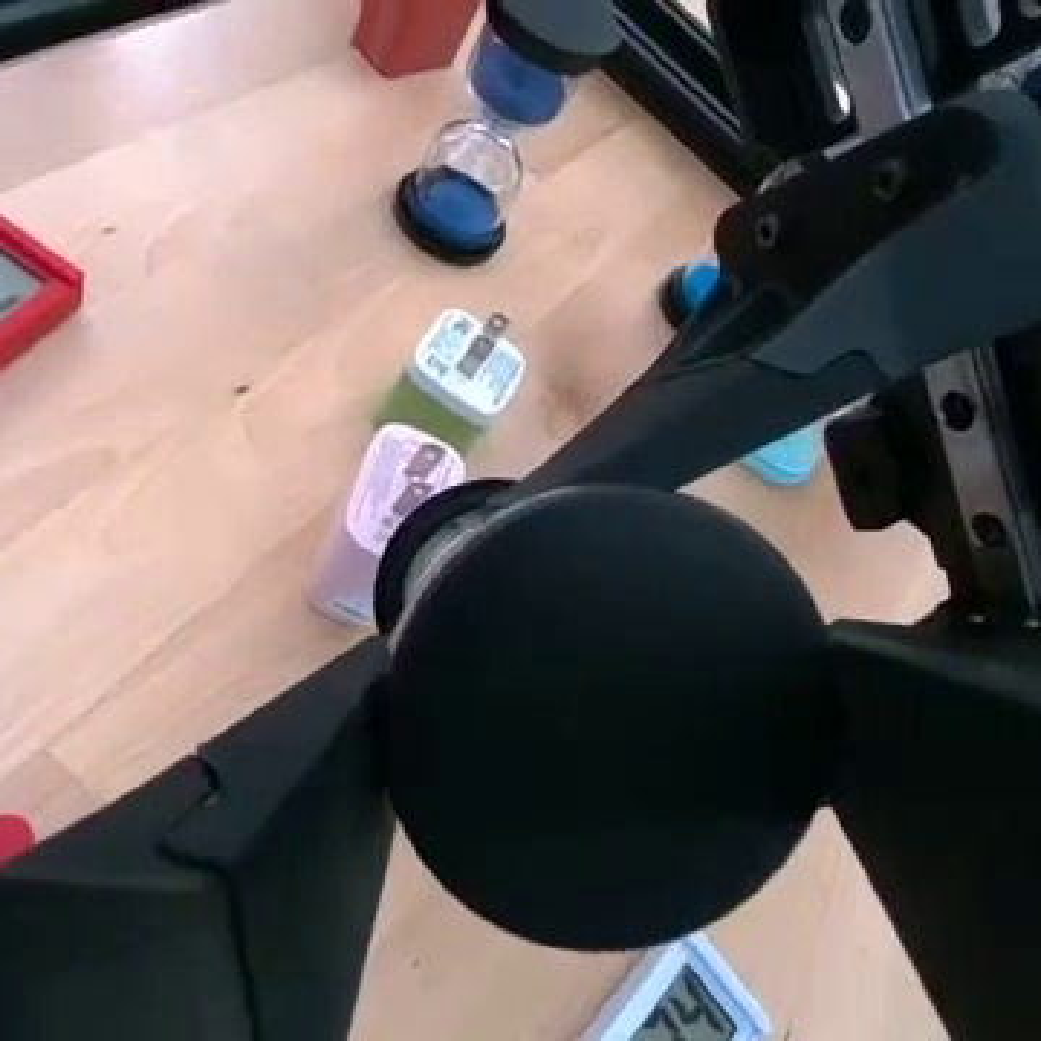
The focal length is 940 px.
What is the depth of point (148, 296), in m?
0.299
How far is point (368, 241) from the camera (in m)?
0.354
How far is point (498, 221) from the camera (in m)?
0.382
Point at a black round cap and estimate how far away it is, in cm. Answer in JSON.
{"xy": [605, 724], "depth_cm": 9.1}
